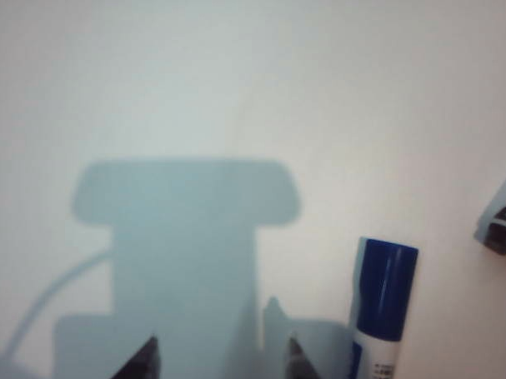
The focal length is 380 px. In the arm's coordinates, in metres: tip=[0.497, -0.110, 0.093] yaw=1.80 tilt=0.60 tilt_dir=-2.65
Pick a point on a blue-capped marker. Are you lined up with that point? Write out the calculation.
Blue-capped marker: at (388, 270)
Going straight down, the gripper lands at: (255, 311)
Gap right in the image ≈ 0.045 m
Gap up in the image ≈ 0.018 m
Image right, in the arm's axes = (cos(yaw), sin(yaw)) = (cos(1.80), sin(1.80)) = (-0.227, 0.974)
Image up, in the arm's axes = (-sin(yaw), cos(yaw)) = (-0.974, -0.227)
Move = gap right × image right + gap up × image up = 0.045 × (-0.227, 0.974) + 0.018 × (-0.974, -0.227) = (-0.028, 0.040) m
New position = tip + move = (0.497, -0.110) + (-0.028, 0.040) = (0.469, -0.070) m
Distance to move = √((-0.028)² + 0.040²) = 0.049 m
Lined up (within 0.02 m)? 0.049 ≥ 0.02, so no
